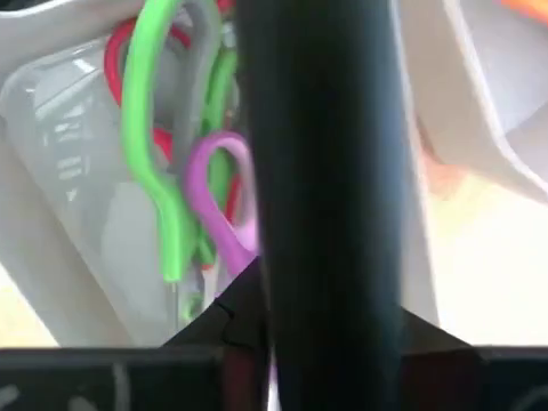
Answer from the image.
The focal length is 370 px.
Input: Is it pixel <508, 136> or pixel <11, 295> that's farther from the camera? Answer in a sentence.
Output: Of pixel <508, 136> and pixel <11, 295>, the one sitting further away is pixel <508, 136>.
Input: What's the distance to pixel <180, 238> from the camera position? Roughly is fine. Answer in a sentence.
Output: Relative to the camera, pixel <180, 238> sits at a depth of 12 cm.
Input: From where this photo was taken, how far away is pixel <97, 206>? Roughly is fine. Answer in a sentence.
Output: Relative to the camera, pixel <97, 206> sits at a depth of 17 cm.
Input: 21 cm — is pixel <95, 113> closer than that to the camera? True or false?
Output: true
